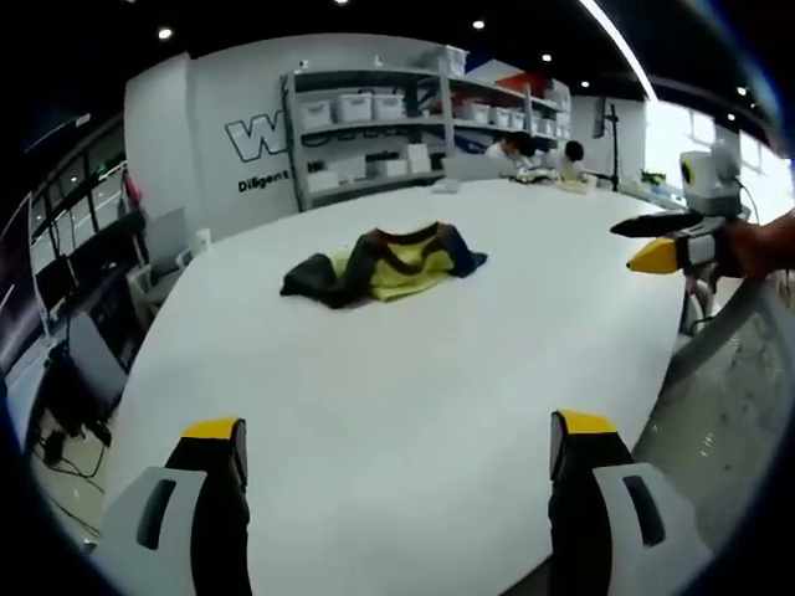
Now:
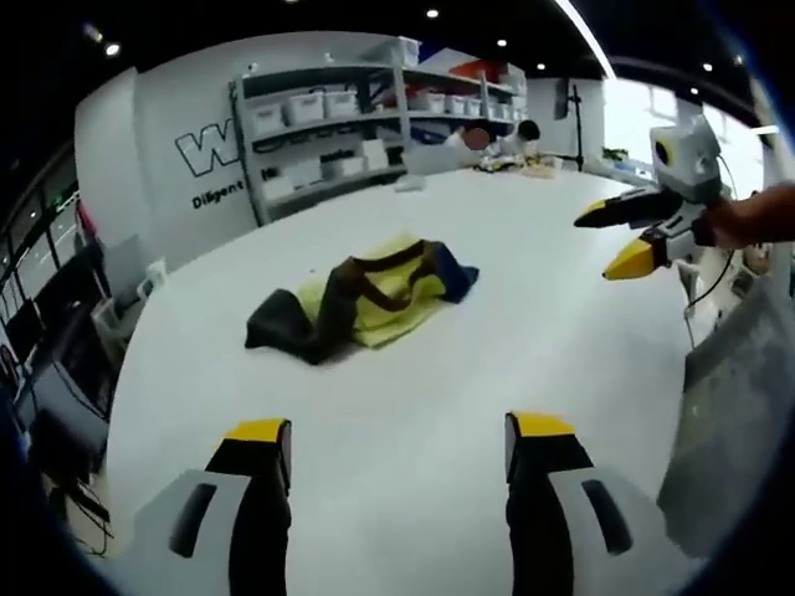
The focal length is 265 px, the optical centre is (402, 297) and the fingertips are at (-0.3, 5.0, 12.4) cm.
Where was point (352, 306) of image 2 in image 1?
[372, 265]
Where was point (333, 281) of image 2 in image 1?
[360, 244]
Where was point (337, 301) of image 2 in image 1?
[361, 259]
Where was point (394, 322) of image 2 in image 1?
[406, 284]
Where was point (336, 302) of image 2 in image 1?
[360, 260]
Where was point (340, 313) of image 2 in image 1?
[362, 269]
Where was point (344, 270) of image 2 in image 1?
[370, 237]
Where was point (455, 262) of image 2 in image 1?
[464, 245]
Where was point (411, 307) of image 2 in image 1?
[422, 275]
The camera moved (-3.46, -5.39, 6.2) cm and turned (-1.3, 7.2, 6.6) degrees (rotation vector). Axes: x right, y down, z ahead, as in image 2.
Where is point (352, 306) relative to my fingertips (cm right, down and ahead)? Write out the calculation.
Match in image 1: (372, 265)
Lens distortion: small
Corrected for the turn = (372, 265) rotated by (1.3, -7.2, -6.6) degrees = (334, 264)
Shift in y = 264 − 306 = -42 px
Pixels from centre = 264 − 297 = -33 px
Depth = (focal length × move down − pixels from centre × move ahead) / shift = (265 × (-5.39) − (-33) × 6.2) / (-42) = (-1428.35 − (-204.6)) / (-42) = -1223.75 / (-42) = 29.1 cm
Right of the camera = (x − centre x) × depth / focal length = (352 − 402) × 29.1 / 265 = -5.5 cm
Down from the camera = (y − centre y) × depth / focal length = (306 − 297) × 29.1 / 265 = 1.0 cm
From the fingertips = (right, down, depth) − fingertips = (-5.5, 1.0, 29.1) − (-0.3, 5.0, 12.4) = (-5.2, -4.0, 16.7) cm
Between the fingers? no
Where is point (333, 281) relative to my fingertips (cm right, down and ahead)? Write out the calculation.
Match in image 1: (360, 244)
Lens distortion: small
Corrected for the turn = (360, 244) rotated by (1.3, -7.2, -6.6) degrees = (318, 243)
Shift in y = 243 − 281 = -38 px
Pixels from centre = 243 − 297 = -54 px
Depth = (focal length × move down − pixels from centre × move ahead) / shift = (265 × (-5.39) − (-54) × 6.2) / (-38) = (-1428.35 − (-334.8)) / (-38) = -1093.55 / (-38) = 28.8 cm
Right of the camera ≈ -7.7 cm
Down from the camera ≈ -1.8 cm
From the fingertips = (right, down, depth) − fingertips = (-7.7, -1.8, 28.8) − (-0.3, 5.0, 12.4) = (-7.4, -6.8, 16.4) cm
Between the fingers? no
